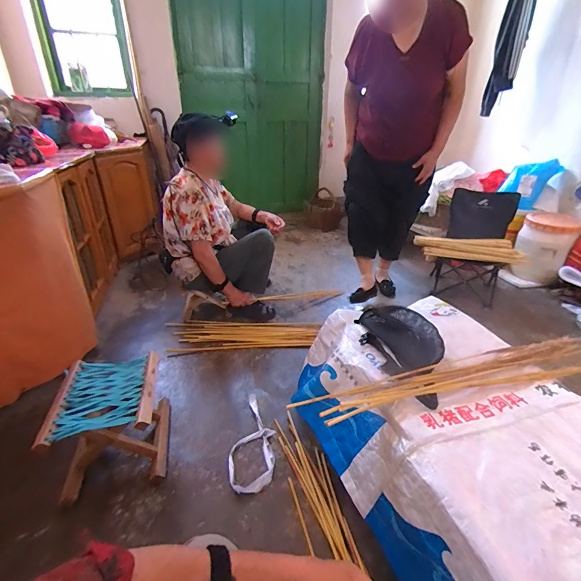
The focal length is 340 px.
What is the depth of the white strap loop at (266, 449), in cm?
105.7
